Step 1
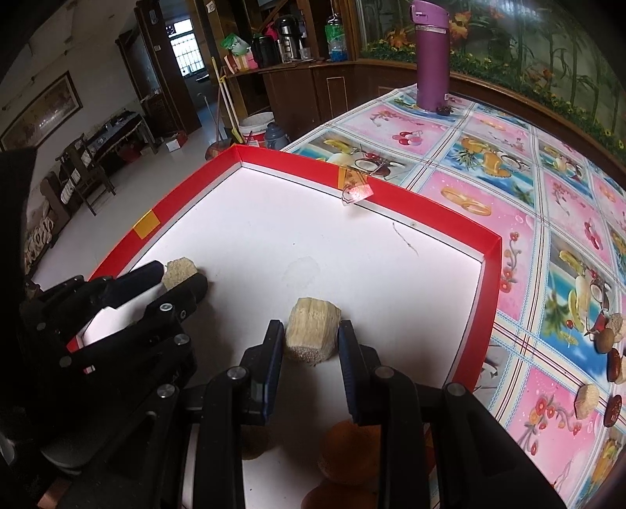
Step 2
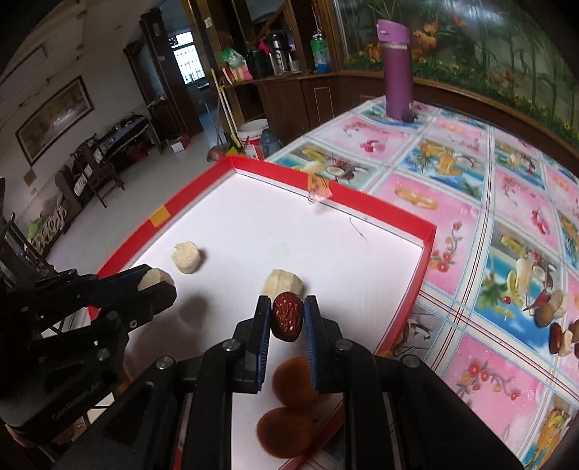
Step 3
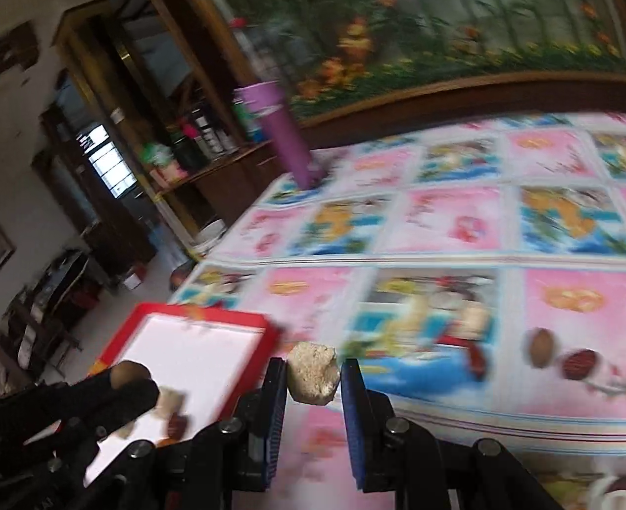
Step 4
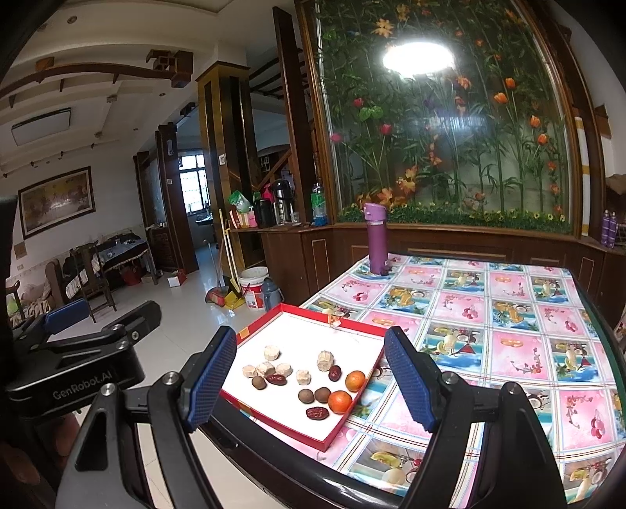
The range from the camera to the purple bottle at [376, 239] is 71.7 cm.
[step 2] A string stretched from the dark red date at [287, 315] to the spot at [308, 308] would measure 1.2 cm.
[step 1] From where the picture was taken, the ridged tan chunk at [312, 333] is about 10.6 cm away.
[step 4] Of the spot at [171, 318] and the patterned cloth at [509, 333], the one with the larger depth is the spot at [171, 318].
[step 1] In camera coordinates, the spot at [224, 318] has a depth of 14.4 cm.
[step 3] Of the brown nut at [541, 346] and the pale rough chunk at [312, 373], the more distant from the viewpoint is the brown nut.
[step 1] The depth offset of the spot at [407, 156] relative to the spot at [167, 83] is -185.0 cm.
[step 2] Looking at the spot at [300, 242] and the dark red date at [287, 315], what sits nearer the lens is the dark red date at [287, 315].
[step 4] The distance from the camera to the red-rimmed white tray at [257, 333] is 49.3 cm.
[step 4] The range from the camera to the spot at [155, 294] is 279.1 cm.
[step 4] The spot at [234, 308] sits 224.4 cm from the camera.
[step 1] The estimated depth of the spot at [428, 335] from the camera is 12.5 cm.
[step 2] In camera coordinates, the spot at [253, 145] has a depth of 170.2 cm.
